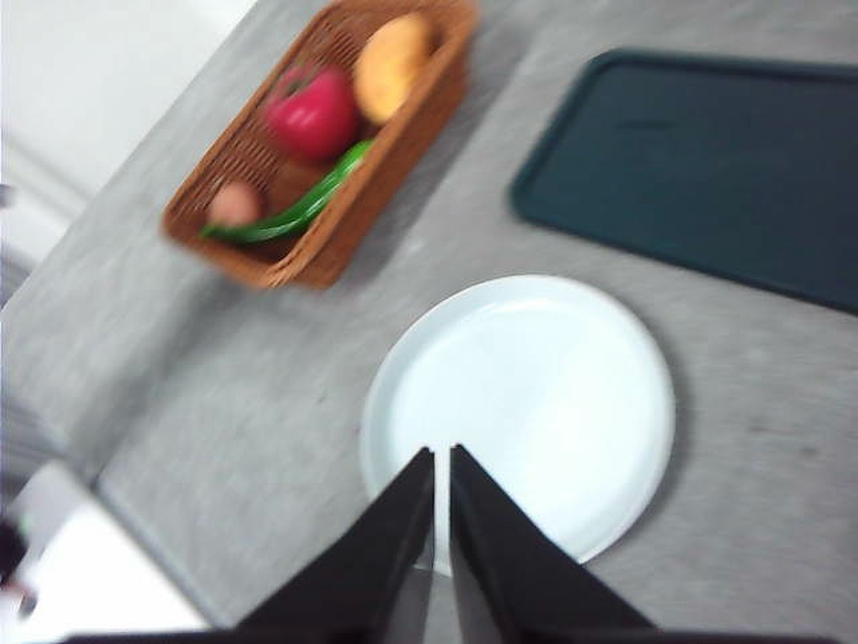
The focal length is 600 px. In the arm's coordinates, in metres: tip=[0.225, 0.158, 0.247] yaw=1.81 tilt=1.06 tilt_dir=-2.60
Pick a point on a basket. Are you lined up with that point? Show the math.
Basket: at (404, 148)
Going straight down, the gripper lands at: (653, 629)
Gap right in the picture ~ -0.117 m
Gap up in the picture ~ 0.343 m
Picture right, in the arm's axes = (cos(yaw), sin(yaw)) = (cos(1.81), sin(1.81)) = (-0.237, 0.972)
Picture up, in the arm's axes = (-sin(yaw), cos(yaw)) = (-0.972, -0.237)
Move = gap right * picture right + gap up * picture up = -0.117 * (-0.237, 0.972) + 0.343 * (-0.972, -0.237) = (-0.306, -0.195) m
New position = tip + move = (0.225, 0.158) + (-0.306, -0.195) = (-0.081, -0.037) m
Length of the move = sqrt((-0.306)**2 + (-0.195)**2) = 0.363 m
Lined up (within 0.02 m)? 0.363 >= 0.02, so no
